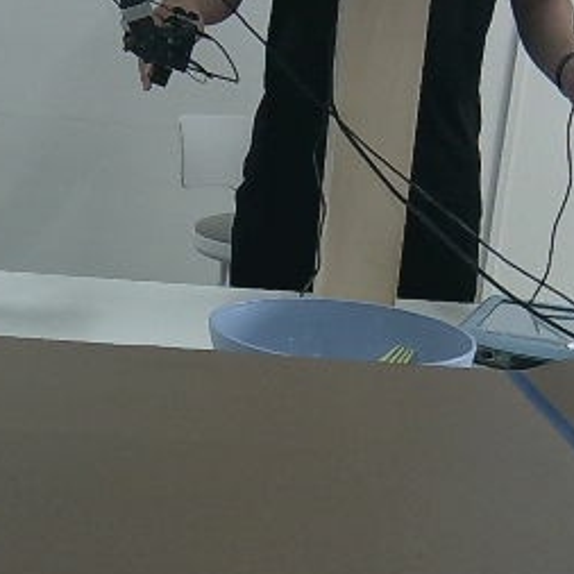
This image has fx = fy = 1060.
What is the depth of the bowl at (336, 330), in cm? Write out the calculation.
True span ≈ 19.7 cm
Edges: (209, 319), (472, 340)
Span in the image = √((472 − 209)² + (340 − 319)²) = 264 px
Depth = focal length × true span ÷ span in the image = 1060 × 19.7 ÷ 264 = 79.1 cm
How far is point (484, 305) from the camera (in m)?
1.220
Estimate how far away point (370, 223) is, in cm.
123.3
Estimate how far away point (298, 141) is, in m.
1.433
